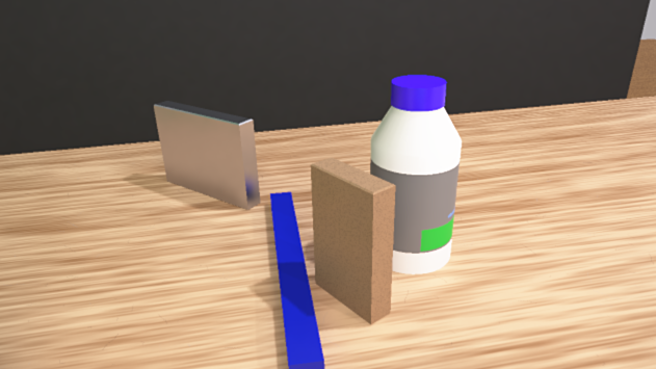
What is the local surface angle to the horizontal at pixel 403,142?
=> 59°.
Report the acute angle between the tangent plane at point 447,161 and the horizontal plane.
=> 90°.
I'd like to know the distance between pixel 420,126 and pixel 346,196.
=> 6.1 cm.
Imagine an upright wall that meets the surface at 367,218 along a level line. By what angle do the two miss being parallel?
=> 0°.
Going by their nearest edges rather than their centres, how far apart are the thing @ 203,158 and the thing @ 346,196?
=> 10.6 cm.
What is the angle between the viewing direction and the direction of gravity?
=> 64°.
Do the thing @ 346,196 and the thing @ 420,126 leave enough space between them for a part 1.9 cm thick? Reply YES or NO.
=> YES.
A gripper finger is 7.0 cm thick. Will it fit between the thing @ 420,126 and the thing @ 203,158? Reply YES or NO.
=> YES.
